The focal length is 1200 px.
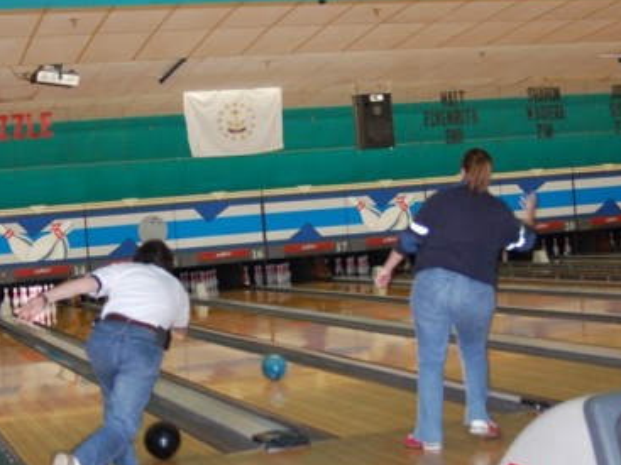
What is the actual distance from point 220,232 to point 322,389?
7389 millimetres

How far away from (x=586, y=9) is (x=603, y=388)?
3.17 meters

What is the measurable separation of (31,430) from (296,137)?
28.5 ft

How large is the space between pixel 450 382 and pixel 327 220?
8.10 meters

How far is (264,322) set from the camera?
10476mm

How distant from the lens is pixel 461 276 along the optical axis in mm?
4486

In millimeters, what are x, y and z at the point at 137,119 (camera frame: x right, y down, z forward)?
(-1922, -1262, 13346)

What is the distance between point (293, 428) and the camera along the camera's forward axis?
5493 mm

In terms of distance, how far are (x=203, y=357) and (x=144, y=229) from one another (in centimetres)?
530

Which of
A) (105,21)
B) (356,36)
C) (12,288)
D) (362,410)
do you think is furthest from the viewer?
(12,288)

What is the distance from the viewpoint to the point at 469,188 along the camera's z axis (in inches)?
180

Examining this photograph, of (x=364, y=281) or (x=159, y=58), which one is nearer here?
(x=159, y=58)

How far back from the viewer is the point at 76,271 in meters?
13.3

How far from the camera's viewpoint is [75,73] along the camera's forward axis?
8899mm

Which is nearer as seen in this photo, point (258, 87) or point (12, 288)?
point (258, 87)

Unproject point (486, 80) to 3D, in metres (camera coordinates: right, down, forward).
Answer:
(1.82, -1.57, 12.37)

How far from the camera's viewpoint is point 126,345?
13.3ft

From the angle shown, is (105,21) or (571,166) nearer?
(105,21)

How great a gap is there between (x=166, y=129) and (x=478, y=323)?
9.39m

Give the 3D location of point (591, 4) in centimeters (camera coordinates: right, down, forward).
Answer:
(188, -152, 801)

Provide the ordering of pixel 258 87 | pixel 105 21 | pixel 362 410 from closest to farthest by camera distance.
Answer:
pixel 362 410, pixel 105 21, pixel 258 87

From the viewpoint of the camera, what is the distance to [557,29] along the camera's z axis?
9018mm

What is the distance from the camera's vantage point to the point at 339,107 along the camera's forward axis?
14128 millimetres
